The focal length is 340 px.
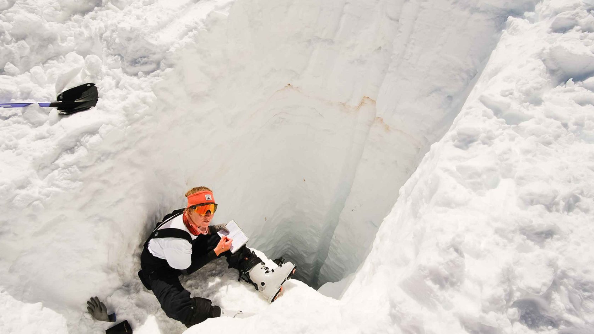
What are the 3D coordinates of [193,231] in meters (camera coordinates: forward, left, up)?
(3.10, 0.96, -0.59)

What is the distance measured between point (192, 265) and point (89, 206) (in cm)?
109

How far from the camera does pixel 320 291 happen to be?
4.61 m

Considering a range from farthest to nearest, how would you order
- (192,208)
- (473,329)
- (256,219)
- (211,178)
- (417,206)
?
(256,219) > (211,178) > (192,208) > (417,206) > (473,329)

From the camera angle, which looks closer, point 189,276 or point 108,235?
point 108,235

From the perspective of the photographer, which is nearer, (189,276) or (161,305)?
(161,305)

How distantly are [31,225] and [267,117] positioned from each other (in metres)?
2.89

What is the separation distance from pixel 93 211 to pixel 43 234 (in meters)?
0.38

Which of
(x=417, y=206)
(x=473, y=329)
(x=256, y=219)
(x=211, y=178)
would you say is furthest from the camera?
(x=256, y=219)

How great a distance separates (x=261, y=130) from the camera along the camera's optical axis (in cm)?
465

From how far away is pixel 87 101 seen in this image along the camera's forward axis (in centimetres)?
298

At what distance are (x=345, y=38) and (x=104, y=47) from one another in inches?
107

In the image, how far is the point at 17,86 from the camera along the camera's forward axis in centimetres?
288

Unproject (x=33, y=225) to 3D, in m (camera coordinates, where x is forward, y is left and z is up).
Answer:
(2.54, 2.02, -0.45)

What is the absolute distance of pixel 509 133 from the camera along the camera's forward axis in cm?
247

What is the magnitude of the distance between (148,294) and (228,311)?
2.54ft

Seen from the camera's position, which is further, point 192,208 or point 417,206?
point 192,208

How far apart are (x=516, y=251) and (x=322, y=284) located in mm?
4655

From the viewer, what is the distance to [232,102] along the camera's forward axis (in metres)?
4.02

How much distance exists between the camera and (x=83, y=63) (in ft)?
10.5

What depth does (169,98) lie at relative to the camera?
331 cm

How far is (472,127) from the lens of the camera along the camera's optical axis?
256 centimetres

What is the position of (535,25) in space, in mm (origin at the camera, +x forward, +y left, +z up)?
(2969, -2045, 1217)
